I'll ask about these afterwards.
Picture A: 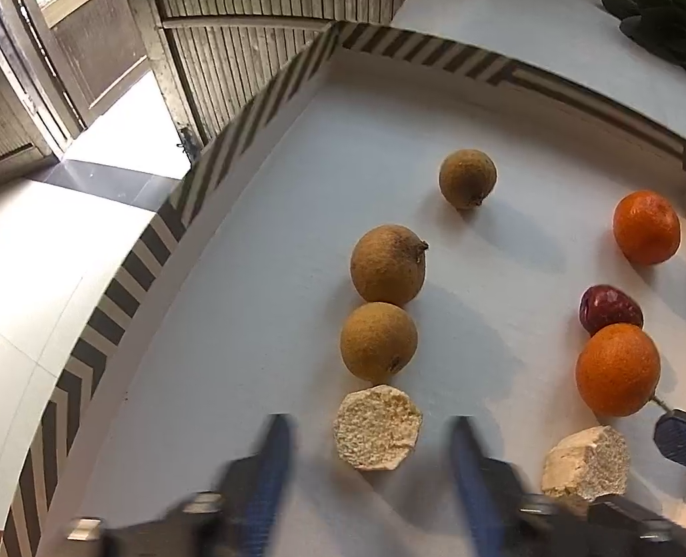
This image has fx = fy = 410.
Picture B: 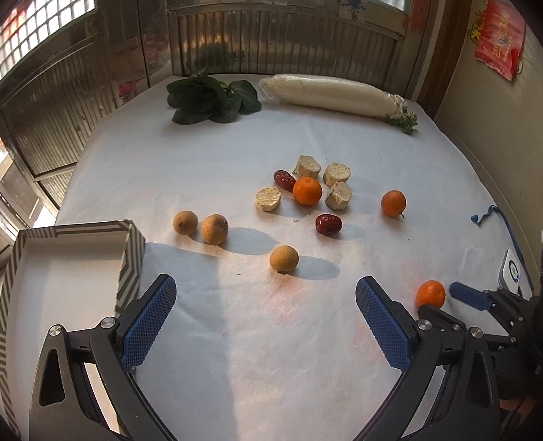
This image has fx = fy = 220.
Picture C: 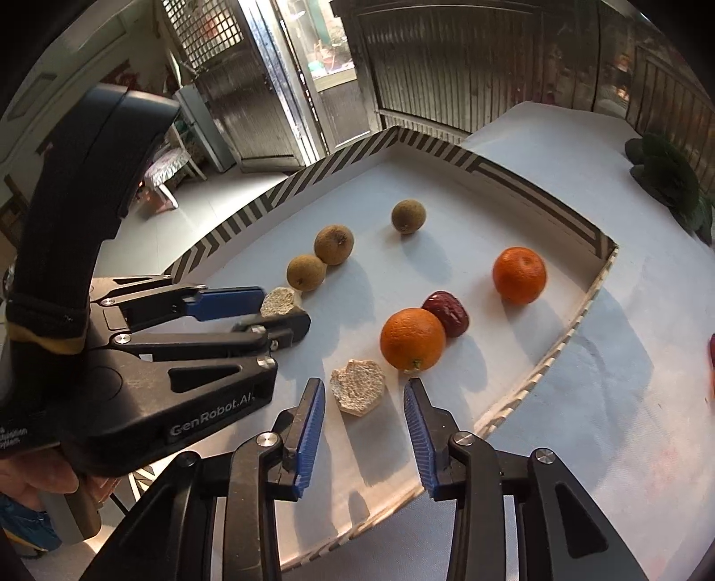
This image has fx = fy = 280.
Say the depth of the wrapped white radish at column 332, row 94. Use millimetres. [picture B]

about 351 mm

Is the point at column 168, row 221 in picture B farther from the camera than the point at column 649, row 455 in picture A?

yes

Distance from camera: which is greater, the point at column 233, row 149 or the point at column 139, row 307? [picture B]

the point at column 233, row 149

